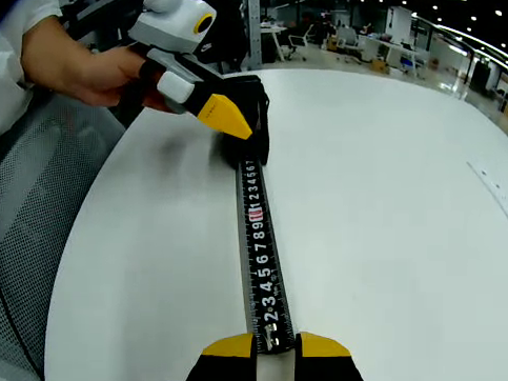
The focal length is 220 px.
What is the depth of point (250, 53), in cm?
84.5
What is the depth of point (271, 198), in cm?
19.8
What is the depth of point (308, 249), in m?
0.166
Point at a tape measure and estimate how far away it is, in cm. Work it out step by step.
Position in the image: (261, 271)
Opposite edges: (242, 259), (276, 253)
Size in the image = sqrt((276 - 242)**2 + (259 - 253)**2) = 35 px
Actual size ~ 2.4 cm
Distance = focal length * actual size / size in the image = 220 * 2.4 / 35 = 15.1 cm
